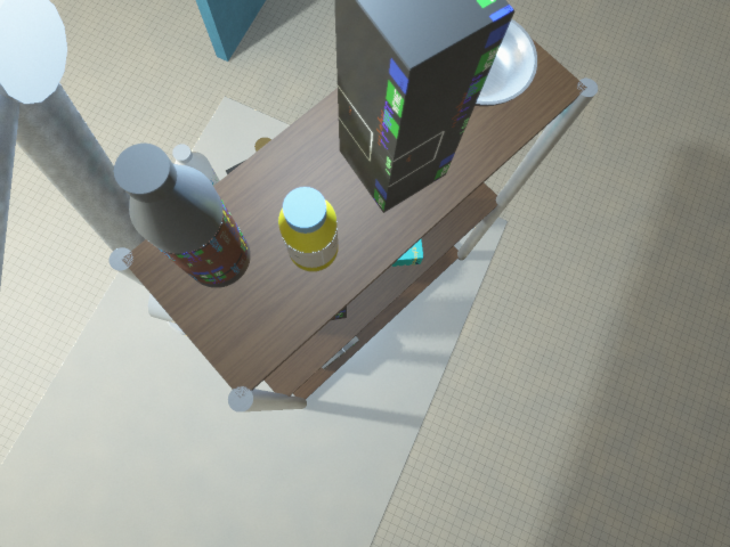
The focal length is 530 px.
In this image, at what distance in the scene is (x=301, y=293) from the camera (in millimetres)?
455

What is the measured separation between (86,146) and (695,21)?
2.728 meters

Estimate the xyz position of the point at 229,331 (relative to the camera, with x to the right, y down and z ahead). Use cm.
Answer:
(-11.3, 4.8, 44.5)

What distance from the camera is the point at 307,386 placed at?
100.1 centimetres

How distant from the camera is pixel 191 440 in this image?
0.981m

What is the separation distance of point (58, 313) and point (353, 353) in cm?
145.2

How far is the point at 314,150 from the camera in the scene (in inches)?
19.20

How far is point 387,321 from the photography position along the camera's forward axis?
40.78 inches

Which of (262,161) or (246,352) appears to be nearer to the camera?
(246,352)

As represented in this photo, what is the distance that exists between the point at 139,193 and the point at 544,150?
1.571 ft

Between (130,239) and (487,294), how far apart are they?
1.573 m

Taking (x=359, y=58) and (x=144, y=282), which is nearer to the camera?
(x=359, y=58)

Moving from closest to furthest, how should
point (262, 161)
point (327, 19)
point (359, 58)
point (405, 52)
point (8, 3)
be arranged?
point (405, 52) → point (359, 58) → point (8, 3) → point (262, 161) → point (327, 19)

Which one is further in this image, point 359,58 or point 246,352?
point 246,352

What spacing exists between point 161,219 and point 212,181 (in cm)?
70.7

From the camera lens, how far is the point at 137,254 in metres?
0.459

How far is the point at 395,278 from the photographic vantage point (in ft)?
2.491

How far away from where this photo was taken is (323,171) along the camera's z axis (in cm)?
48.3

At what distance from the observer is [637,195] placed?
214.9cm

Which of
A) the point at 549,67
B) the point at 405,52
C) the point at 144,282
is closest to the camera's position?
the point at 405,52

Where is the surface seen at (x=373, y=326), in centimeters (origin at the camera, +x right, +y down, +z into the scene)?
(1.7, 10.3, 103.3)

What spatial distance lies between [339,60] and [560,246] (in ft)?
6.230

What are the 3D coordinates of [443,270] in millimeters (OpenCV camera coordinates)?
(156, -6, 1064)
